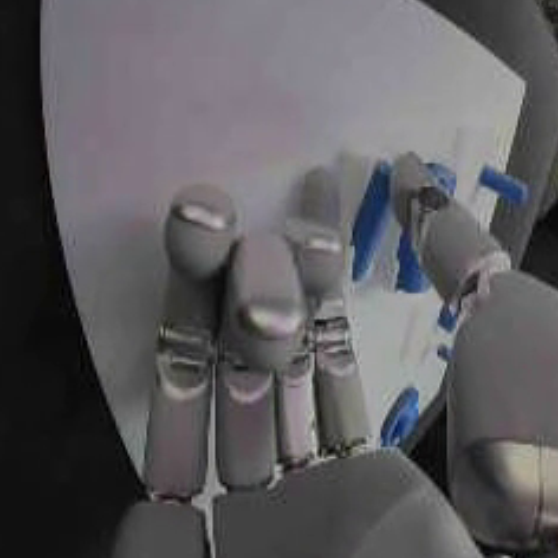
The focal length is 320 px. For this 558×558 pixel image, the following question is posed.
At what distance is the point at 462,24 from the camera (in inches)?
5.93

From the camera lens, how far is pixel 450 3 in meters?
0.14

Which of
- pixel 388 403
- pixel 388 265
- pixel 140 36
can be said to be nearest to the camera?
pixel 140 36

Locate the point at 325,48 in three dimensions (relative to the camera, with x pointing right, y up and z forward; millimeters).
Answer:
(15, 73, 111)

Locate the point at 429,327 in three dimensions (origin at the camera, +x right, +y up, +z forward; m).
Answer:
(0.149, -0.040, 0.289)

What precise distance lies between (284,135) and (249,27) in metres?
0.04

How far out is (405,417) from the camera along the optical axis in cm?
30.6

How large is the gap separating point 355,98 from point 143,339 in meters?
0.12

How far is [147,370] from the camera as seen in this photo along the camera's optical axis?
0.12m

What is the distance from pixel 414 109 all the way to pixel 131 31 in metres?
0.14

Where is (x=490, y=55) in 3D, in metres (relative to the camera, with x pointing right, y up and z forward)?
(0.155, 0.142, 0.181)

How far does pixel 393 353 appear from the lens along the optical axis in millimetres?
255

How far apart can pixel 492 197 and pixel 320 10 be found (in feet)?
0.94

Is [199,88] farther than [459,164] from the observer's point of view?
No

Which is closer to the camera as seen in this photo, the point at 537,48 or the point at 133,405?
the point at 133,405

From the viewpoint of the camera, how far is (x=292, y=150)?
0.403 feet

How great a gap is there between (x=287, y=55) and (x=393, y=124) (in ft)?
0.24

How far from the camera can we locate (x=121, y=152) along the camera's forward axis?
0.09 metres

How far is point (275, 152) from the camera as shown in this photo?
11.9 cm

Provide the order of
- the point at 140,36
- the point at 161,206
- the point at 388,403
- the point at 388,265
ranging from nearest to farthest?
the point at 140,36 < the point at 161,206 < the point at 388,265 < the point at 388,403

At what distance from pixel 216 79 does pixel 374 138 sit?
0.277ft

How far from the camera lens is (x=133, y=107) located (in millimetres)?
86
